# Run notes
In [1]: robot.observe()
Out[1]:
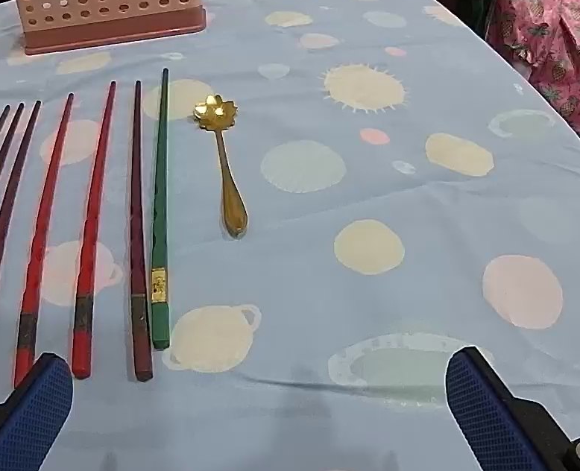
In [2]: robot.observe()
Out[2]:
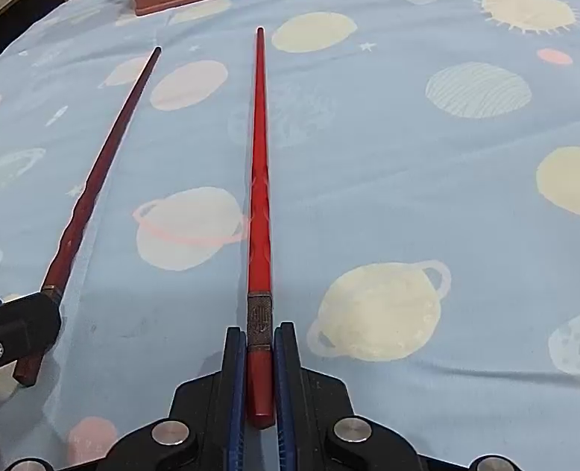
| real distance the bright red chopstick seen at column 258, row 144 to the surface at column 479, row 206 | 9.3 cm. |
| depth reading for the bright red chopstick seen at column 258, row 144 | 19.1 cm. |
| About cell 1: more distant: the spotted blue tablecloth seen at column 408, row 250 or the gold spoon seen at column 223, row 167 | The gold spoon. |
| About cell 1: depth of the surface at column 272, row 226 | 24.0 cm. |
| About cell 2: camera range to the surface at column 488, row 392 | 10.8 cm. |
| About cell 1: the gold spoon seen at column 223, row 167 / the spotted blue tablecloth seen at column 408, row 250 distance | 11.7 cm. |
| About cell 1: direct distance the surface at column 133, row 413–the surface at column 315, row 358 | 7.9 cm. |
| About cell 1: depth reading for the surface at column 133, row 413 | 16.8 cm. |
